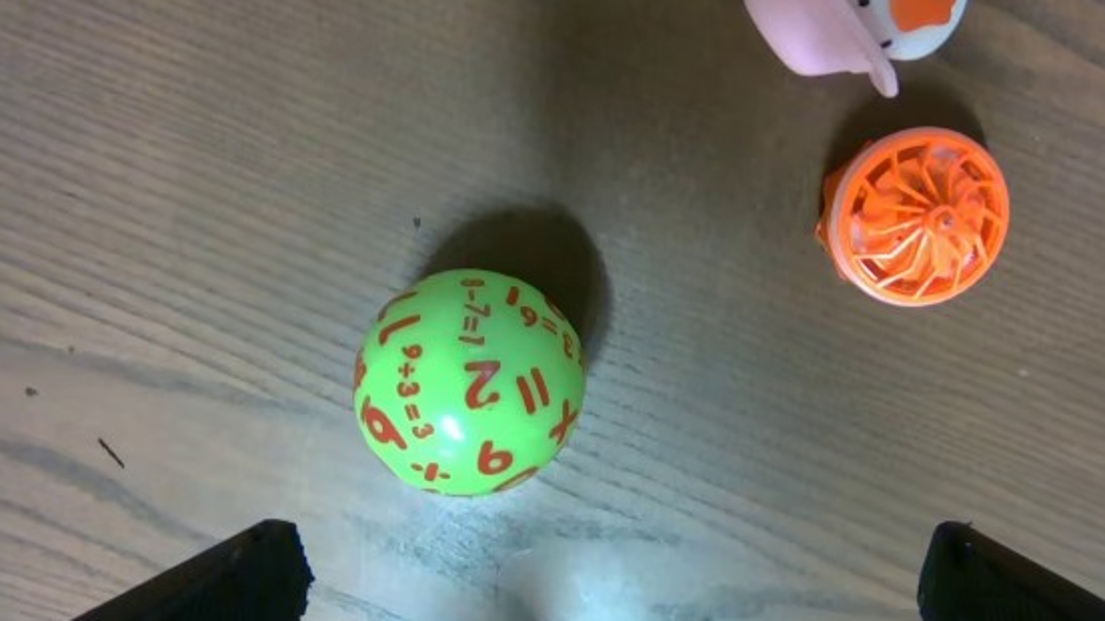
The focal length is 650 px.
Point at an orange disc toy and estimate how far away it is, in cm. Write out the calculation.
Pixel: (913, 219)
Edge pixels: (836, 262), (1000, 171)
Apparent size = sqrt((1000 - 836)^2 + (262 - 171)^2) = 188 px
Physical size ≈ 5.2 cm
Depth = focal length * physical size / apparent size = 650 * 5.2 / 188 = 18.0 cm
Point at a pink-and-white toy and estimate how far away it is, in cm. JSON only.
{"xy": [847, 17], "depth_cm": 16.1}
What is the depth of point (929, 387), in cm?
22.5
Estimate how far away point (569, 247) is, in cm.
21.7
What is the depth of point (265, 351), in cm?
22.8
